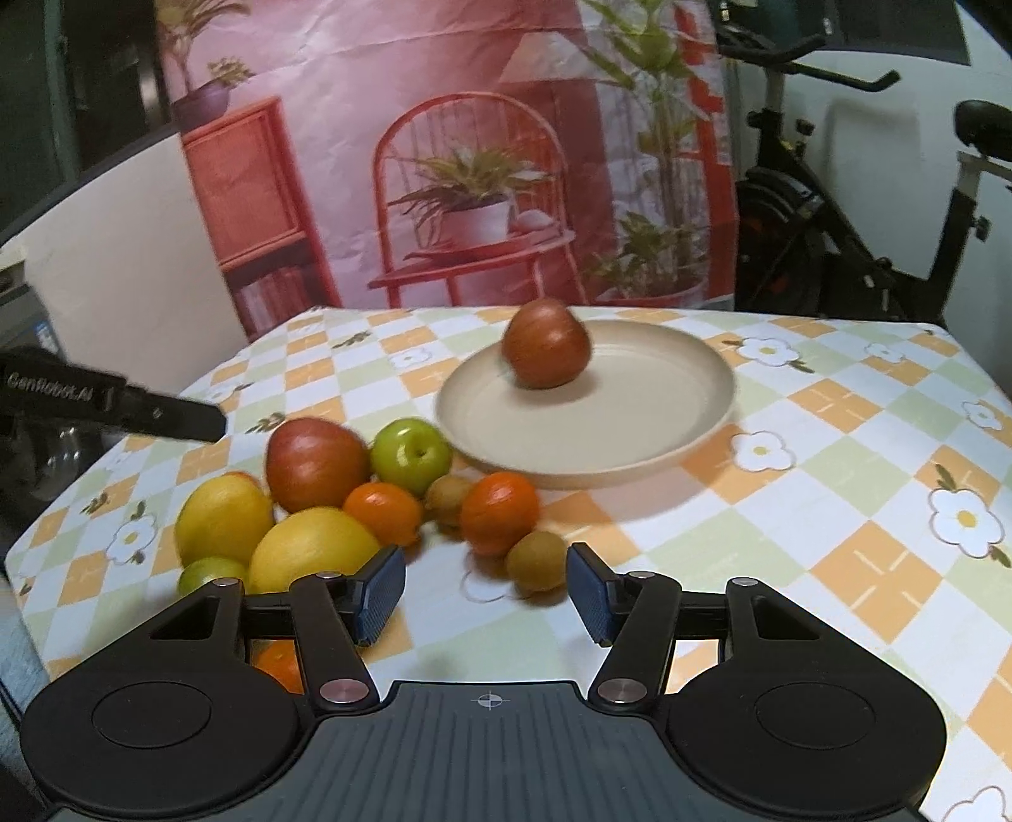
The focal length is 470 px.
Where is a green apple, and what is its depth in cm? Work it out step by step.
Location: (410, 456)
Edge pixels: (382, 428), (434, 481)
Span in pixels = sqrt((434 - 382)**2 + (481 - 428)**2) = 74 px
True span ~ 4.1 cm
Distance = focal length * true span / span in pixels = 470 * 4.1 / 74 = 26.0 cm
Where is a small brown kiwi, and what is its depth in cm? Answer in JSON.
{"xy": [536, 560], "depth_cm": 19.2}
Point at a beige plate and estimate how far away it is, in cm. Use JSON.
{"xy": [633, 437], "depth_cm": 27.3}
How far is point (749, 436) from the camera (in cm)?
25.6
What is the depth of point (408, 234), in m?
0.873
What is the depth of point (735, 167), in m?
1.006
